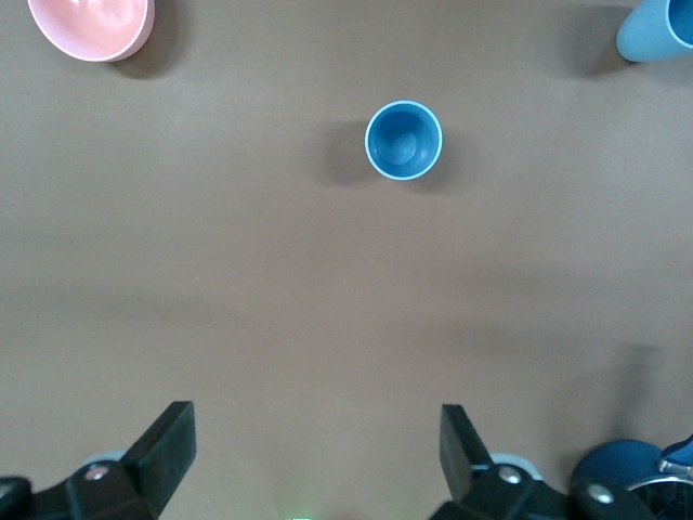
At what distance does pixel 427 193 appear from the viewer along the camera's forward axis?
21.32 inches

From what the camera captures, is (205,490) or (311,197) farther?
(205,490)

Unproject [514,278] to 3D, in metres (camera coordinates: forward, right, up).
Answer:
(0.562, 0.223, -0.023)

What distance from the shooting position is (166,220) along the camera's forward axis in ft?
1.861

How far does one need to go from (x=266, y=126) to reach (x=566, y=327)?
48.5 cm

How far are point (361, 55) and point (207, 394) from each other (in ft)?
1.704

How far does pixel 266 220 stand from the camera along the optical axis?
56.0cm

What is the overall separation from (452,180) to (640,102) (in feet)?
0.792

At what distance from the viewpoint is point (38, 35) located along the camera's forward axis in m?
0.519

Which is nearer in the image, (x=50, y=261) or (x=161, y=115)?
(x=161, y=115)

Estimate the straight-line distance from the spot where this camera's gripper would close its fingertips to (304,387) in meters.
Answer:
0.473

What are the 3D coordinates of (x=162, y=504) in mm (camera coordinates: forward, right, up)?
(125, -56, -73)

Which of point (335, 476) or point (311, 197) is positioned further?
point (335, 476)

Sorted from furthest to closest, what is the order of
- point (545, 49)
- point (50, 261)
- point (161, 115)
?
1. point (50, 261)
2. point (161, 115)
3. point (545, 49)

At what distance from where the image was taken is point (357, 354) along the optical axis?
60.0cm

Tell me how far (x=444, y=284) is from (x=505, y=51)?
0.975 ft

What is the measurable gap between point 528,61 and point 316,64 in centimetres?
25.6

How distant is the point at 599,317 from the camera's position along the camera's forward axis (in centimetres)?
57.0

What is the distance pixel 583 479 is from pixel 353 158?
56.6 centimetres

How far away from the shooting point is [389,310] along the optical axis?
1.908 ft

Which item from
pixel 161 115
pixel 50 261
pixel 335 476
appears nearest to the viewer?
pixel 161 115

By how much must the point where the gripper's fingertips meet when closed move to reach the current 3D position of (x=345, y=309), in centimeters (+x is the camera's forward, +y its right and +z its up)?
(42.1, 0.6, -0.6)

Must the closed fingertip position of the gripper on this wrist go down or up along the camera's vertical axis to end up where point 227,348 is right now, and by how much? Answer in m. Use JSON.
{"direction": "down", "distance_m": 0.066}

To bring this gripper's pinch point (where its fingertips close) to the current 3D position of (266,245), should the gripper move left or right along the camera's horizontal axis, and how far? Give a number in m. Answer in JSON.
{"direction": "left", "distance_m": 0.101}

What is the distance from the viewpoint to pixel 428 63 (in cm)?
50.5

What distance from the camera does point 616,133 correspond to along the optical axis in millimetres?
513

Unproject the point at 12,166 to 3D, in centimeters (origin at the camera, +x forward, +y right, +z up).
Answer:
(56.0, -45.4, 12.9)
